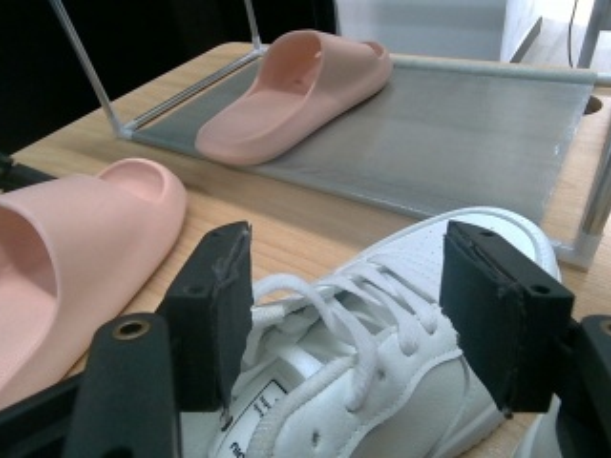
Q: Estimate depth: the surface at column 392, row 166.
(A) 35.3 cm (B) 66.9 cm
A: (A) 35.3 cm
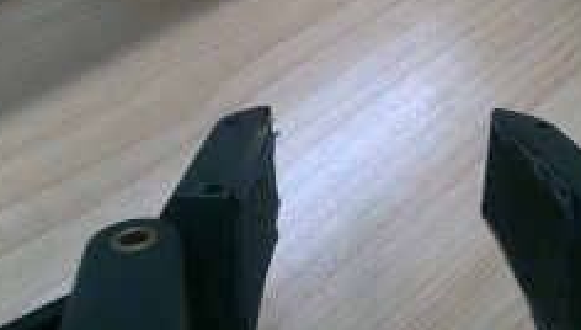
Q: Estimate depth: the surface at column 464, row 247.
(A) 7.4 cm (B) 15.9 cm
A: (B) 15.9 cm
